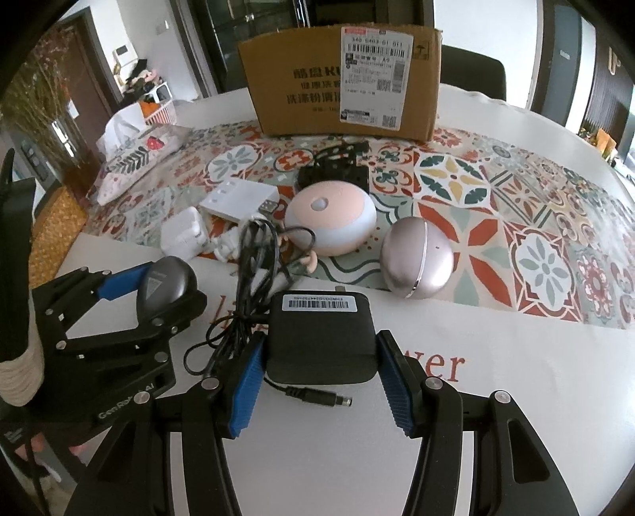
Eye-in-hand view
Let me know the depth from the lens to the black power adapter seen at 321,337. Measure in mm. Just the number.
106
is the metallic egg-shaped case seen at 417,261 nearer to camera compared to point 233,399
No
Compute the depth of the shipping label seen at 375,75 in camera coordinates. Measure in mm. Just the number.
194
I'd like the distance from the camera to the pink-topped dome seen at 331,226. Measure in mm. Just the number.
165
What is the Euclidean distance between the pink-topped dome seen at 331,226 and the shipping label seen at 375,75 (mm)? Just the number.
189
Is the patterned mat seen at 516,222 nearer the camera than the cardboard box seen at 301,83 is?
Yes
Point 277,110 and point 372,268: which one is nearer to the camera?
point 372,268
